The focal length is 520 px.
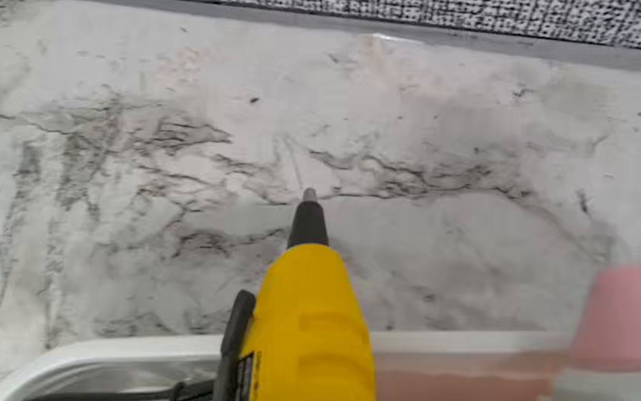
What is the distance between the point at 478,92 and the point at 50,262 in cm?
21.3

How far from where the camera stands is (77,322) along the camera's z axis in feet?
0.729

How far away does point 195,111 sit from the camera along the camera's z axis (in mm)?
255

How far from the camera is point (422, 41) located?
26.1cm

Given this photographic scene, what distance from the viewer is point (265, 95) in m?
0.256

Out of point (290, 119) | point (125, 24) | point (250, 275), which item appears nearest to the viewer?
point (250, 275)

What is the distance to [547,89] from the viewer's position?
0.248m

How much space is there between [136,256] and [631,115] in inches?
9.16

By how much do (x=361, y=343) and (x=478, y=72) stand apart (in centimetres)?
18.7

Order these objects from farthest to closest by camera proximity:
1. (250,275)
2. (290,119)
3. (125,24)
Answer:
(125,24), (290,119), (250,275)

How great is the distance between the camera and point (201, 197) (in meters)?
0.239

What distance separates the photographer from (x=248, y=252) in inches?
9.00

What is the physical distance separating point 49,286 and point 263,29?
15.5 centimetres

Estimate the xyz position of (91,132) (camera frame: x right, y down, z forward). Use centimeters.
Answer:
(-11.4, -3.1, 25.5)

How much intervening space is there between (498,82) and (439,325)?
0.371 ft

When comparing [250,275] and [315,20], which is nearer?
[250,275]

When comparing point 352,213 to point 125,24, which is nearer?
point 352,213

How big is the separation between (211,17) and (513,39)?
0.153 meters

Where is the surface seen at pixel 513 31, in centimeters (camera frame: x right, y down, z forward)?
(9.4, -7.7, 25.8)

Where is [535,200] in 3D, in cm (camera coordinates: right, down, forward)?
(9.3, 0.0, 22.9)

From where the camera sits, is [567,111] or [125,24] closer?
[567,111]

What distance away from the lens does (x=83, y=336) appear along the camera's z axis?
22.0 centimetres

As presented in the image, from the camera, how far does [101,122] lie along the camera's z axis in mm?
256
